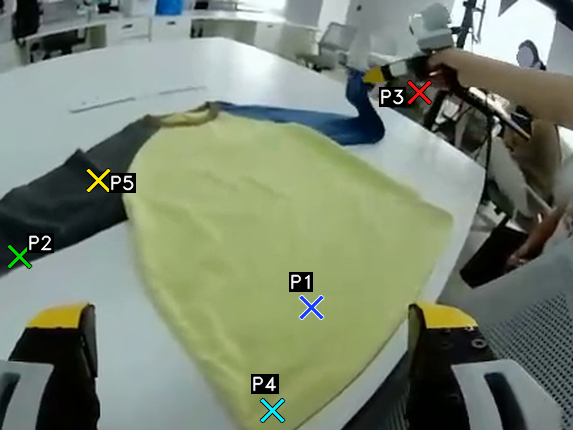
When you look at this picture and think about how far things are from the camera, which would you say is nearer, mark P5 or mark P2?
mark P2

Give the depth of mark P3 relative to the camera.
2302 millimeters

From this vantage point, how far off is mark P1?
225 millimeters

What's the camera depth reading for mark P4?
157 millimeters

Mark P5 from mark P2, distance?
130 millimeters

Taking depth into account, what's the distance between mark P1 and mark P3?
2734 millimeters

